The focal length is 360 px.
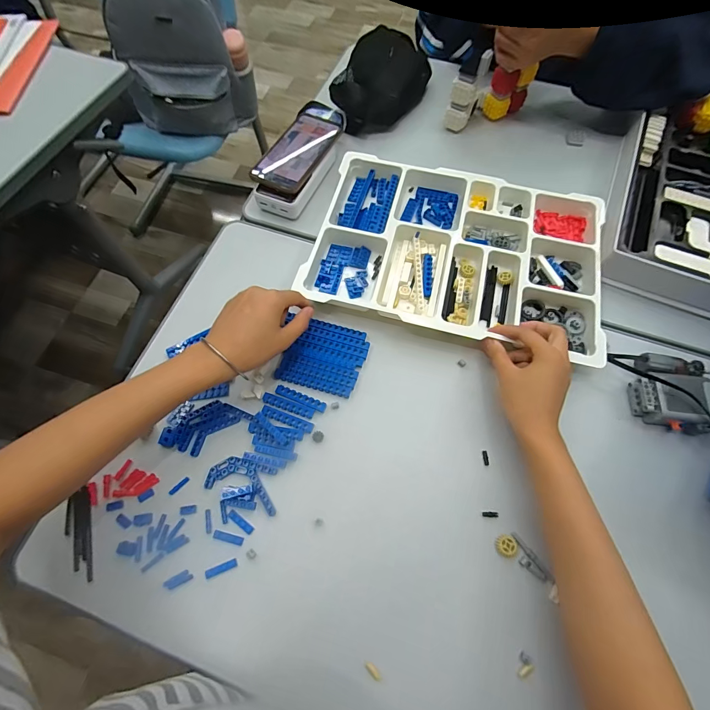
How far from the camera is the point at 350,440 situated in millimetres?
412

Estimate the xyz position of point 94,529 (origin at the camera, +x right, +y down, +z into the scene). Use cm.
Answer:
(-27.6, 18.4, 38.3)

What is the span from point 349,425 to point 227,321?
6.92 inches

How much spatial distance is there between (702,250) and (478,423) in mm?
368

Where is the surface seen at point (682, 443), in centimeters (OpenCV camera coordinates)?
(36.2, 9.7, 39.9)

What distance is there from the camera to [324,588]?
0.362 metres

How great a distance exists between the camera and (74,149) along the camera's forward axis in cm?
65.9

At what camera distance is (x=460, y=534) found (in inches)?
15.02

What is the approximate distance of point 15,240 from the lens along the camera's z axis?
3.401 ft

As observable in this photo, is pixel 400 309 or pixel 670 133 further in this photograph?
pixel 670 133

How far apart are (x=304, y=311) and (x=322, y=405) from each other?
0.113 m

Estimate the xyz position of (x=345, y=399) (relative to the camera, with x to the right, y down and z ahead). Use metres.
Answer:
(-0.012, 0.053, 0.433)

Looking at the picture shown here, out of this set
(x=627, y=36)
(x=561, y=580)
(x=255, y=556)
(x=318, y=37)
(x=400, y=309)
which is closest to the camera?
(x=561, y=580)

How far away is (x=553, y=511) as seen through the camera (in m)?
0.340

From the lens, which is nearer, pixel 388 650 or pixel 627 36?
pixel 388 650

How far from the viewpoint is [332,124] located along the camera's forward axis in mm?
564

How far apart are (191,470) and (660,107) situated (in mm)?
849

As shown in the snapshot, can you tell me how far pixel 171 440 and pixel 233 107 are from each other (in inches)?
37.17

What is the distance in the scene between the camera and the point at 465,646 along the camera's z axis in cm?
34.3

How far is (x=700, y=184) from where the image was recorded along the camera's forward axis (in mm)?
511

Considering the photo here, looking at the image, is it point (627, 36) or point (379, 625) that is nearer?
point (379, 625)

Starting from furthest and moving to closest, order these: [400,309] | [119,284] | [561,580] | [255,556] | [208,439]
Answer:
[119,284] > [400,309] > [208,439] > [255,556] > [561,580]

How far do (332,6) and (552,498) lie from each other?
2403 millimetres
